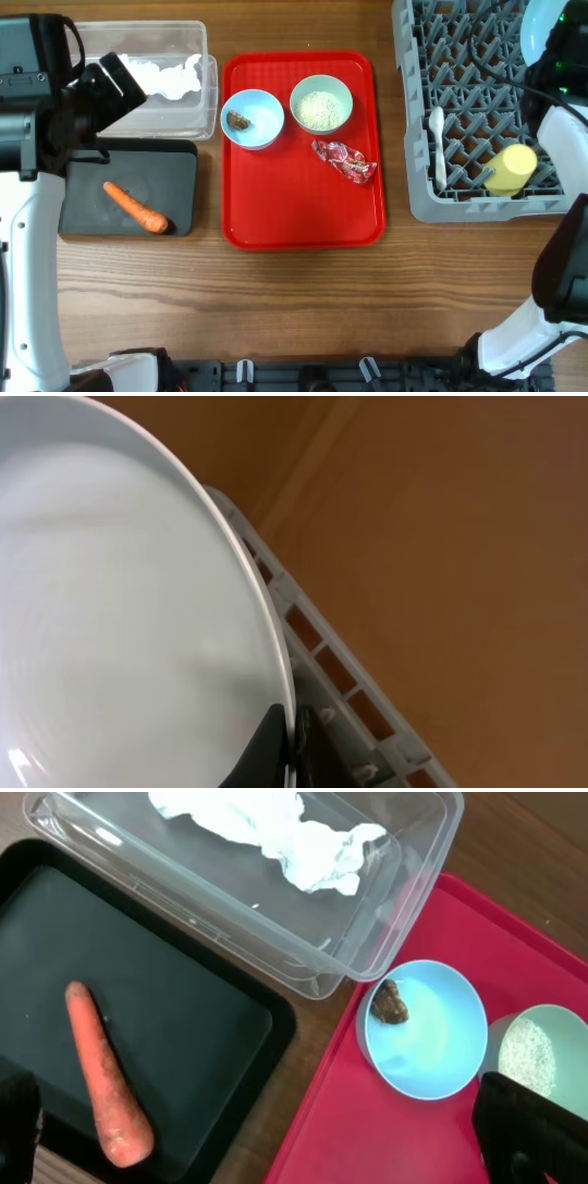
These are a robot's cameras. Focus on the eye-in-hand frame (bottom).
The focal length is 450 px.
1. Estimate the sideways and vertical offset of the flat red serving tray at (343, 1115) from the gripper's line of sight.
7.5cm right / 25.3cm down.
2. In the approach direction, what's the distance between the fingertips and the flat red serving tray at (343, 1115)?
22.3cm.
3. Would you say the light-blue bowl at (434, 1053) is less than 90cm from the gripper's fingertips?
Yes.
